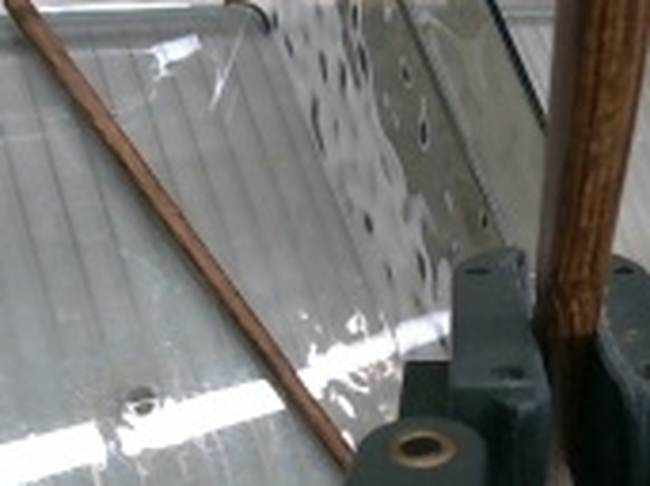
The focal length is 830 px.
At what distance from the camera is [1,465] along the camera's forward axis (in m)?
0.213

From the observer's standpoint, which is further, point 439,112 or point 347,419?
point 347,419

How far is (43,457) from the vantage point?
8.53 inches

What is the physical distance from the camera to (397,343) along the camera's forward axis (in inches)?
9.91

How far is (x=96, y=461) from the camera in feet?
0.718

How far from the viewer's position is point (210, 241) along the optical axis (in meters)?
0.254

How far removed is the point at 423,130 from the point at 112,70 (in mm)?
107

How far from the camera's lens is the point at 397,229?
0.784 ft

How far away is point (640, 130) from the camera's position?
328mm

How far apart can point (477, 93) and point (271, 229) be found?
0.076 metres

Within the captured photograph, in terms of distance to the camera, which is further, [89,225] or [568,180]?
[89,225]

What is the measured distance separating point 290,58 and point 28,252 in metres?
0.104

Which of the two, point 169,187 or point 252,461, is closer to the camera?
point 252,461

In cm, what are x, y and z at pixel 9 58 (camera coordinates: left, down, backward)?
(9.0, -5.4, -26.3)

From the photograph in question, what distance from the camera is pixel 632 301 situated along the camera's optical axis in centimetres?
8.9

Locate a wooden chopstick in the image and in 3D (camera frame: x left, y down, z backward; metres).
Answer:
(602, 89), at (-0.023, -0.013, -0.067)

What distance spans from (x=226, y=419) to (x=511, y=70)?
0.122 metres

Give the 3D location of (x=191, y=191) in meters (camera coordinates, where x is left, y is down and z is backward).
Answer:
(0.039, -0.015, -0.260)
